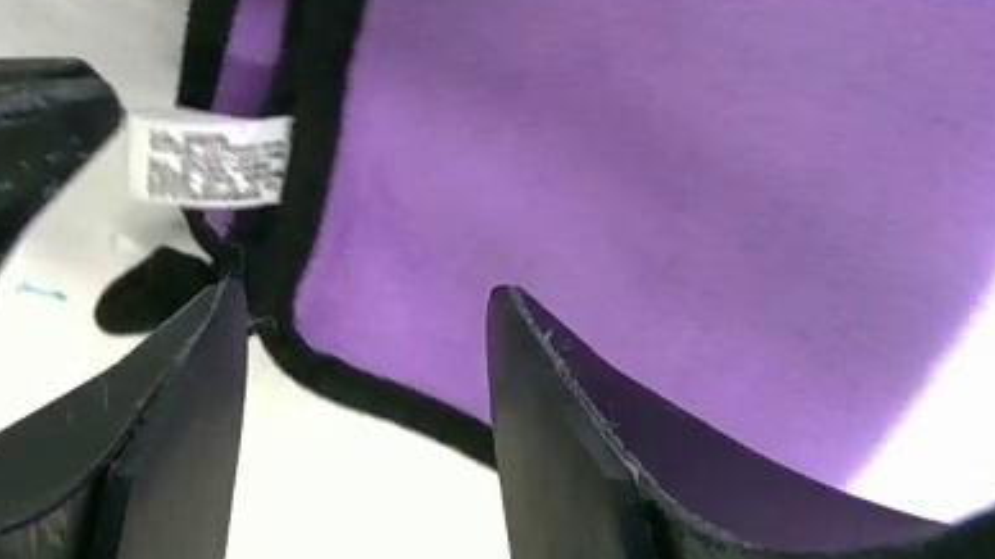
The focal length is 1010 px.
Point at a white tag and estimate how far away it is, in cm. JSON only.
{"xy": [196, 160], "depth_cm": 19.4}
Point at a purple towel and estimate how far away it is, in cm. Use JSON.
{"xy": [698, 44], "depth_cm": 16.5}
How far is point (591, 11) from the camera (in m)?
0.17
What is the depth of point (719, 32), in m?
0.16
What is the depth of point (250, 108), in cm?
20.4
